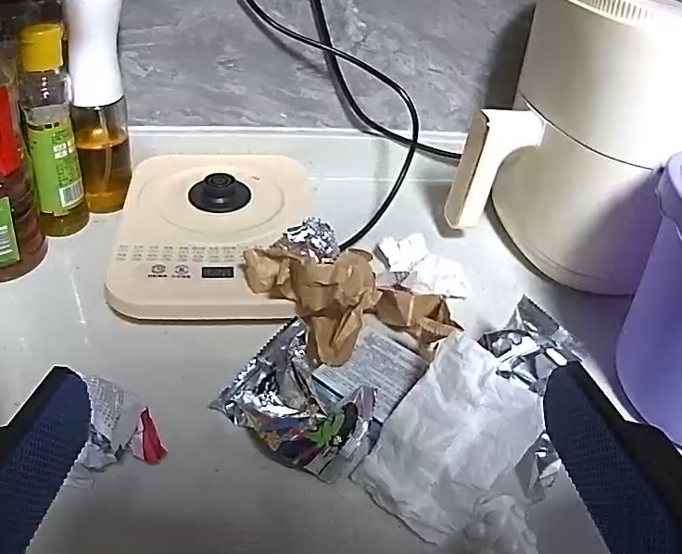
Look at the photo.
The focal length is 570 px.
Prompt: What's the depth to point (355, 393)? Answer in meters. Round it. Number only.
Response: 0.33

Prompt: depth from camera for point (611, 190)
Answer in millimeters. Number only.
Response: 414

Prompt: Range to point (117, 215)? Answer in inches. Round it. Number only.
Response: 20

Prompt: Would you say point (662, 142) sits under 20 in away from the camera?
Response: yes

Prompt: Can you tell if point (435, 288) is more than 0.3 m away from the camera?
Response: yes

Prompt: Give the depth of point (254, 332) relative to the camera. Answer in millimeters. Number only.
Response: 412

